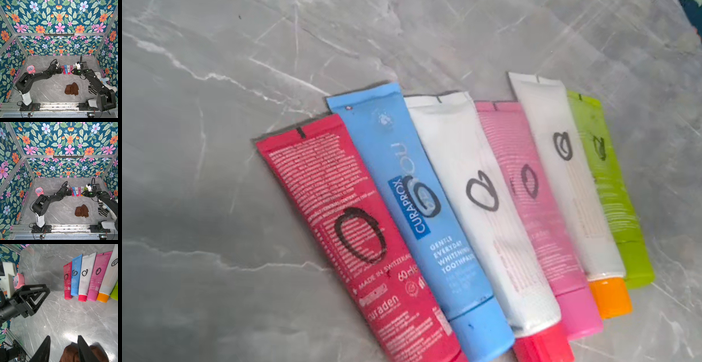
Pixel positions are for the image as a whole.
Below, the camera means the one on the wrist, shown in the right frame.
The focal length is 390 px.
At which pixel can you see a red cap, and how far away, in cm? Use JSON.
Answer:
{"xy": [544, 352], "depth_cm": 18.5}

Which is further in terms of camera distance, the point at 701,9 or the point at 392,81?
the point at 701,9

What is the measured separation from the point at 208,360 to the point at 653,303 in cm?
28.1

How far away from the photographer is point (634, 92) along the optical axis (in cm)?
36.9

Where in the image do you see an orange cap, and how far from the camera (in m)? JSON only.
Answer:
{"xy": [611, 298], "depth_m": 0.218}

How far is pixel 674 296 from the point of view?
0.28 metres

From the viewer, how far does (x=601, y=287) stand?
0.22 meters

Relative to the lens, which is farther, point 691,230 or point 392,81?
point 691,230

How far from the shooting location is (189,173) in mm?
173

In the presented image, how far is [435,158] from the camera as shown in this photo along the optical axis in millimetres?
217

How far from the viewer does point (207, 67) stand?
0.642 ft

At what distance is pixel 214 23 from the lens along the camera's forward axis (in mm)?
206

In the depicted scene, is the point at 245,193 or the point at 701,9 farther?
the point at 701,9

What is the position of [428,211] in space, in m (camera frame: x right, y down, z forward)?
(0.008, 0.015, 0.193)

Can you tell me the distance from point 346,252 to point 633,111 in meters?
0.31

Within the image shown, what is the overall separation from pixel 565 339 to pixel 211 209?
0.583ft

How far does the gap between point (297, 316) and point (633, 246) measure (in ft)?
0.68

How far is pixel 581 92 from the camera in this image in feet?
1.08

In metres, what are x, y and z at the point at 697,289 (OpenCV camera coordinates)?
(0.228, 0.082, 0.298)
